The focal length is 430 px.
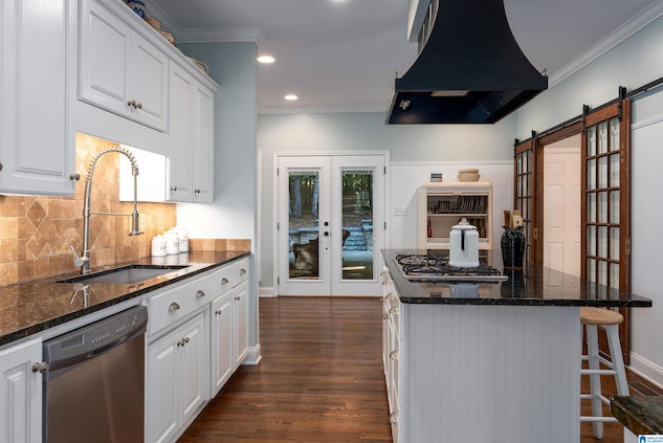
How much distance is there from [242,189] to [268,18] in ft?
4.44

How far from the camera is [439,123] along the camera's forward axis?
10.5ft

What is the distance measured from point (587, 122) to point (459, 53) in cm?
245

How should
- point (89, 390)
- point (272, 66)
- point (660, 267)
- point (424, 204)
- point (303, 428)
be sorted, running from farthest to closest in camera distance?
point (424, 204) → point (272, 66) → point (660, 267) → point (303, 428) → point (89, 390)

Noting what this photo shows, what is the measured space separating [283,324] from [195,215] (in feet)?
5.88

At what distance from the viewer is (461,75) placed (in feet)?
7.27

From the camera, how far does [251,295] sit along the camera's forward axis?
3595 millimetres

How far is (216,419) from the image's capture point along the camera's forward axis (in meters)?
2.59

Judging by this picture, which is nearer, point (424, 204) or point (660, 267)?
point (660, 267)

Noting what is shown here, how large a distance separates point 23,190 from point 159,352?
35.8 inches

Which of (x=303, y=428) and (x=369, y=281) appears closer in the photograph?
(x=303, y=428)

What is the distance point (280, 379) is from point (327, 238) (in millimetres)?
3142

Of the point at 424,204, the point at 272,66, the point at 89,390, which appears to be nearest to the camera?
the point at 89,390

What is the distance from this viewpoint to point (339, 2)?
3106 millimetres

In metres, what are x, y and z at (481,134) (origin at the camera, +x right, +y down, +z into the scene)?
(2.08, -1.21, 5.96)

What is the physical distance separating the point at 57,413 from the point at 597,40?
455 centimetres

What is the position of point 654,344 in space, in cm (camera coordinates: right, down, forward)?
(239, 91, 318)

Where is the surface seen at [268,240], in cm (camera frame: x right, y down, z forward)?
(-91, 27, 624)

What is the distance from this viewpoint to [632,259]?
340 cm

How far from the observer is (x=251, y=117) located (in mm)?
3543

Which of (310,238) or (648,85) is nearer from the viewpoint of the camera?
(648,85)

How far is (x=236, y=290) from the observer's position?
321cm

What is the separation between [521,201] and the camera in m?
5.65
